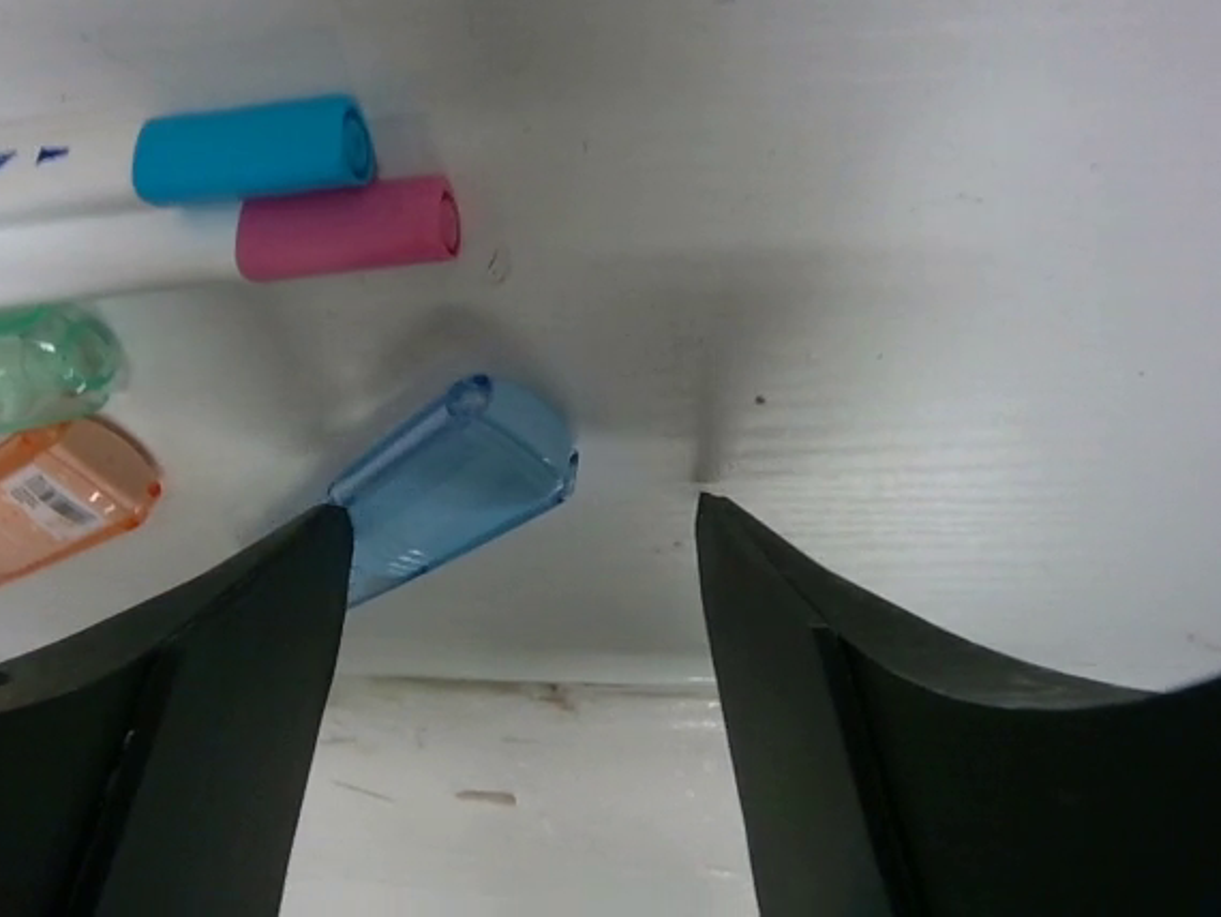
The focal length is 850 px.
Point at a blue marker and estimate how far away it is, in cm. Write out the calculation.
Location: (46, 168)
Endpoints: (109, 115), (120, 211)
Span in pixels = sqrt((120 - 109)**2 + (211 - 115)**2) = 97 px
Physical span ~ 1.4 cm
Distance = focal length * physical span / span in pixels = 850 * 1.4 / 97 = 12.3 cm
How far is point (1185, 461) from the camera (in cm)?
13.7
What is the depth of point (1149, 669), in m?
0.173
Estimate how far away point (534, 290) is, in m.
0.130
